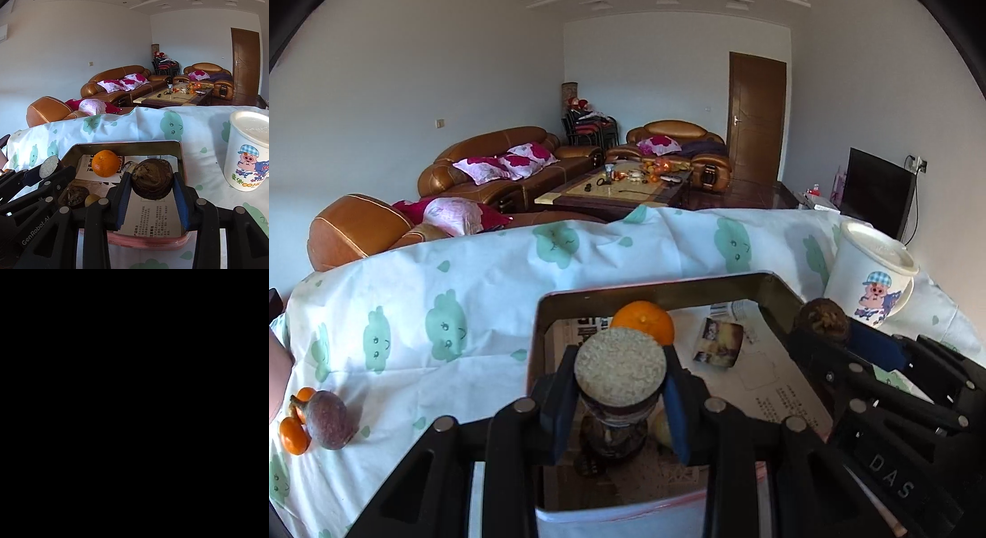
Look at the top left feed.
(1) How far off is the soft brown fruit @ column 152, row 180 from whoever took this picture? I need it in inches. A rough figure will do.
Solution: roughly 4 inches
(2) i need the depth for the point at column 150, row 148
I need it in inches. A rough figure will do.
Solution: roughly 9 inches
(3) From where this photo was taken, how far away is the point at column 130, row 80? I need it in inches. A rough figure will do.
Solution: roughly 105 inches
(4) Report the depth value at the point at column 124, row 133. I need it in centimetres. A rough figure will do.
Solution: roughly 26 centimetres
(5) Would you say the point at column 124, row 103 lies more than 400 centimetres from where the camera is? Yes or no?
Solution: no
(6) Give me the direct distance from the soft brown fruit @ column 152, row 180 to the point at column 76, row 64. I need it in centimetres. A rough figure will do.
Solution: roughly 289 centimetres
